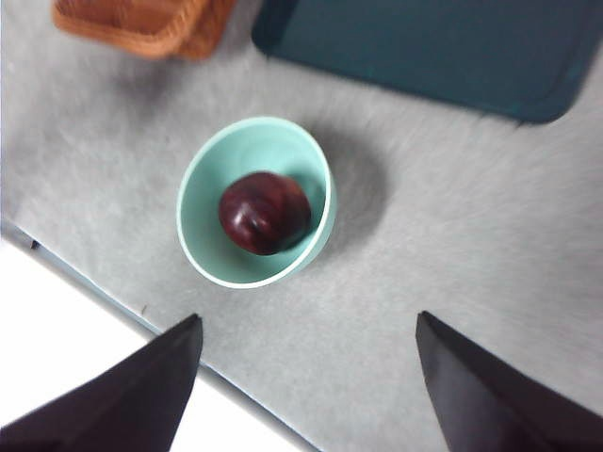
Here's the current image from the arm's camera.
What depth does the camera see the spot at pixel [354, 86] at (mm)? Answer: about 338mm
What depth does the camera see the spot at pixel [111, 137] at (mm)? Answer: about 438mm
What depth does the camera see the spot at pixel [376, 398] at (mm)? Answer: about 281mm
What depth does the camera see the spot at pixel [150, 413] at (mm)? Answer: about 91mm
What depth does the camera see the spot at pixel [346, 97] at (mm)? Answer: about 339mm
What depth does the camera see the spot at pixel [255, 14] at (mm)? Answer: about 397mm
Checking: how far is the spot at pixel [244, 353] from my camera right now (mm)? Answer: about 327mm
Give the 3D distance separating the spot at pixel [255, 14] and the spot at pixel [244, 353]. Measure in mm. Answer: about 303mm
